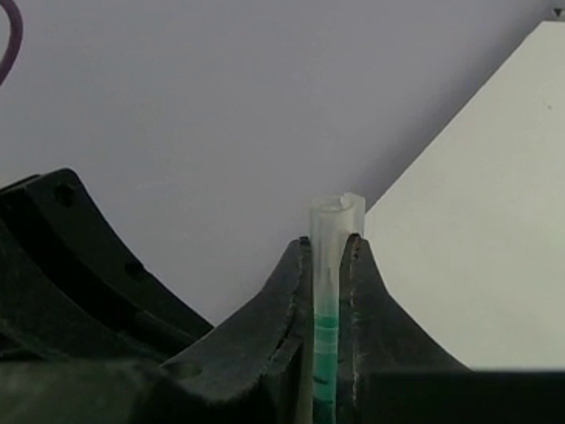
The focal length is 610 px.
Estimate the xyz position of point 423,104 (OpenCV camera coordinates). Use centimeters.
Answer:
(17.7, -13.5, 75.0)

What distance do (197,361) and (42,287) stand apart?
10.3 centimetres

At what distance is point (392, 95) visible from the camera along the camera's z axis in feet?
2.399

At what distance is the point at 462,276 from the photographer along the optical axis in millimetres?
551

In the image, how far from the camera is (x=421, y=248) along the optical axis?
2.006 ft

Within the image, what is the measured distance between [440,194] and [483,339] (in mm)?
196

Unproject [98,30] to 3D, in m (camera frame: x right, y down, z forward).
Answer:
(-0.177, -0.177, 0.606)

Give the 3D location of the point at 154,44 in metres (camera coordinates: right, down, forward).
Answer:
(-0.128, -0.170, 0.627)

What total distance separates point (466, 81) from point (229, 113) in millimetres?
310

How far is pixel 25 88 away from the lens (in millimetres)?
606

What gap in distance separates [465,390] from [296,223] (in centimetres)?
71.9

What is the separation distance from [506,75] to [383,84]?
5.87 inches

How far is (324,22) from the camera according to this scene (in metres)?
0.672

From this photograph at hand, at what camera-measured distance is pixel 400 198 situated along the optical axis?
27.05 inches

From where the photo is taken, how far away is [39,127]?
0.622m

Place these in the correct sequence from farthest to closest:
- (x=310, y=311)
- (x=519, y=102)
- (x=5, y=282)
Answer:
(x=519, y=102)
(x=5, y=282)
(x=310, y=311)

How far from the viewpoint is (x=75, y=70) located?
613 mm

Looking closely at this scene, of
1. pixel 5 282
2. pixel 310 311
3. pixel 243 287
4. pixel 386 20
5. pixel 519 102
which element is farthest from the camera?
pixel 243 287

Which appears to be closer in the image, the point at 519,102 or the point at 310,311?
the point at 310,311

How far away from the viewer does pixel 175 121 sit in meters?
0.662

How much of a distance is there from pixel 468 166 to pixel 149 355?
0.534m

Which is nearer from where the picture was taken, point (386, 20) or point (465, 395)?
point (465, 395)
